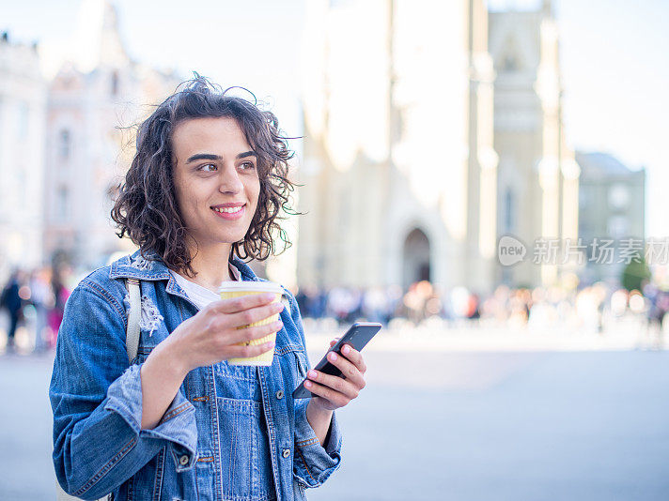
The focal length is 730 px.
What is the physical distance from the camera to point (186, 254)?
81.2 inches

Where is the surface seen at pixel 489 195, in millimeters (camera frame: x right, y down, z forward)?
(7952, -2828, 37604)

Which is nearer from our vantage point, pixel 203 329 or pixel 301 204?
pixel 203 329

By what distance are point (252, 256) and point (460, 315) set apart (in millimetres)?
28607

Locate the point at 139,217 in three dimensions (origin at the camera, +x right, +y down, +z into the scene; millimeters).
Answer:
(-550, -94, 2058)

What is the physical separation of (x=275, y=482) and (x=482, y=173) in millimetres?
36649

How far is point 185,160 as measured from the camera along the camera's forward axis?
203cm

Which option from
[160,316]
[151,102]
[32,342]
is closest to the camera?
[160,316]

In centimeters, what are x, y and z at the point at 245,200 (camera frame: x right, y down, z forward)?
(-25, -14, 209)

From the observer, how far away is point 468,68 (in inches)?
1474

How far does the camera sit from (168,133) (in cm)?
205

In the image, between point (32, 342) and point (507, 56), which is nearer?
point (32, 342)

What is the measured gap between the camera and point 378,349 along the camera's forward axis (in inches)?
699

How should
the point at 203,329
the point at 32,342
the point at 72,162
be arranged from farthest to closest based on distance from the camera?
the point at 72,162, the point at 32,342, the point at 203,329

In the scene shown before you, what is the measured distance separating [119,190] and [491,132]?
37.9 meters

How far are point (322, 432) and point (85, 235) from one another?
40606 millimetres

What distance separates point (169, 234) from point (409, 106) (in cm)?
3774

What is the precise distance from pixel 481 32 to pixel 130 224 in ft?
128

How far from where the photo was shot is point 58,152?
4133 cm

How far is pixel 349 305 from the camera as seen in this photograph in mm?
27238

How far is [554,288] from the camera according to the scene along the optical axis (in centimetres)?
3518

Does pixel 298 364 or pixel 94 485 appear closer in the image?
pixel 94 485

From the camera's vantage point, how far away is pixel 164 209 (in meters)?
2.05
